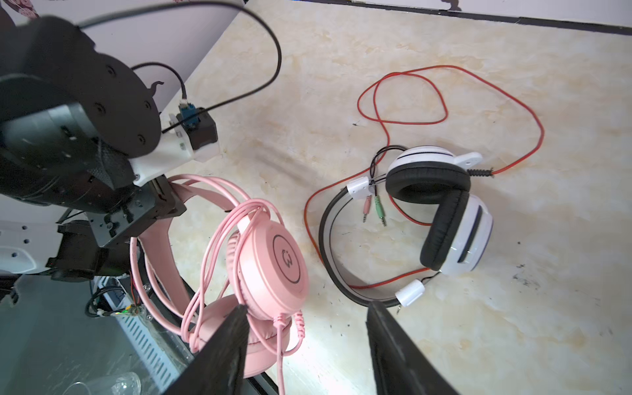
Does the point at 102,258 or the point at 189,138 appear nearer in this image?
the point at 189,138

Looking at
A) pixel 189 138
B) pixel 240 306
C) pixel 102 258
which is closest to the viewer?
pixel 240 306

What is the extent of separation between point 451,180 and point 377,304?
0.230 meters

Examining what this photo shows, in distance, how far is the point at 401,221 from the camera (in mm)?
346

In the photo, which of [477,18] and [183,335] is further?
[477,18]

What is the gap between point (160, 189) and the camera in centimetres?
22.9

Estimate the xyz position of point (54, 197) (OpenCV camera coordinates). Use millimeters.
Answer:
(-190, 8, 167)

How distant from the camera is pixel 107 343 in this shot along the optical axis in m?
0.419

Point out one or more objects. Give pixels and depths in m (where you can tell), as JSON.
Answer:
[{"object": "white-and-black headset", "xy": [445, 211], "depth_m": 0.247}, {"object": "pink cable", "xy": [244, 206]}, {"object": "orange-red cable", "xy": [410, 122]}]

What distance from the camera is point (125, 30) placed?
0.564 metres

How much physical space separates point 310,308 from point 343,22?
597mm

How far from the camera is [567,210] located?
291 millimetres

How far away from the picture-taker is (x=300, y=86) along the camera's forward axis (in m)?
0.512

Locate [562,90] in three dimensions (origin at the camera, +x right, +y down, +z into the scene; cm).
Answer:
(39.9, -14.1, 34.5)

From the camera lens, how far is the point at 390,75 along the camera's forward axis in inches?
17.37

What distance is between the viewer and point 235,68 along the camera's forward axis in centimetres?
60.8

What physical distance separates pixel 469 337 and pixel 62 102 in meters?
0.423

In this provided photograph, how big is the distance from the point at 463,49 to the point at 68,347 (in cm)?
94.8
